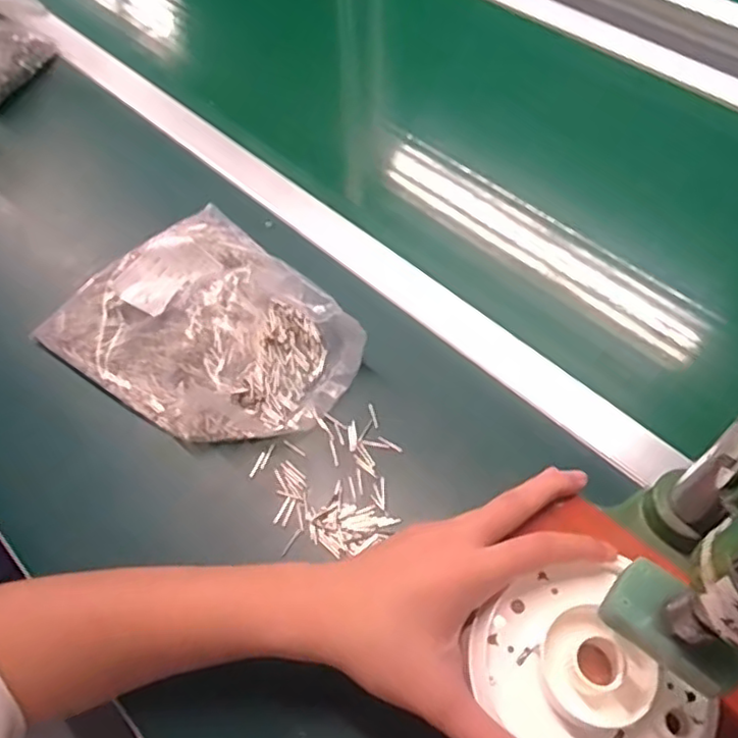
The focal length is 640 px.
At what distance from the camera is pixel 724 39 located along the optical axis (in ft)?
3.69

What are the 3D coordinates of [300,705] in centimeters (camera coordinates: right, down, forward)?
(-4.2, 20.7, 39.4)

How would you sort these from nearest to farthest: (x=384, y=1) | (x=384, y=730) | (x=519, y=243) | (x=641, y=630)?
(x=641, y=630) → (x=384, y=730) → (x=519, y=243) → (x=384, y=1)

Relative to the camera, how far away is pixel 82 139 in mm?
822

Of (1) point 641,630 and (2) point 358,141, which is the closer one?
(1) point 641,630

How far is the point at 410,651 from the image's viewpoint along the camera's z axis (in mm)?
334

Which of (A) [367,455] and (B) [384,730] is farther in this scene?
(A) [367,455]

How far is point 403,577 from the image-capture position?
13.90 inches

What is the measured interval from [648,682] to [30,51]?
2.889 feet

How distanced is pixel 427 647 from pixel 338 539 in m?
0.13

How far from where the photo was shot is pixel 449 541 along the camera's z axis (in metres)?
0.36

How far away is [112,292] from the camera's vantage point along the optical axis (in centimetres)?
54.6

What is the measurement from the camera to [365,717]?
0.39 metres

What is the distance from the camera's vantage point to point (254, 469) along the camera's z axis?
48.1 cm

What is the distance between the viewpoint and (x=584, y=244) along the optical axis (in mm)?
590

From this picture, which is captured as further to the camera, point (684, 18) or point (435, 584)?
point (684, 18)

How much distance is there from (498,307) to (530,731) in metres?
0.34

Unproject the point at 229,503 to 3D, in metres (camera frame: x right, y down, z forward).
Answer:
(-0.101, 0.098, 0.467)

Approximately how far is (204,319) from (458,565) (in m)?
0.29

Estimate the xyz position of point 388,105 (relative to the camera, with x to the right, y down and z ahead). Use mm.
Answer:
(40, -535, 1301)

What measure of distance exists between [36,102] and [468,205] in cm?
53.1

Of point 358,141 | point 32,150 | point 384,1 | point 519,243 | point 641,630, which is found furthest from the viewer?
point 358,141

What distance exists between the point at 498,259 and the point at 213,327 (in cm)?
25.6
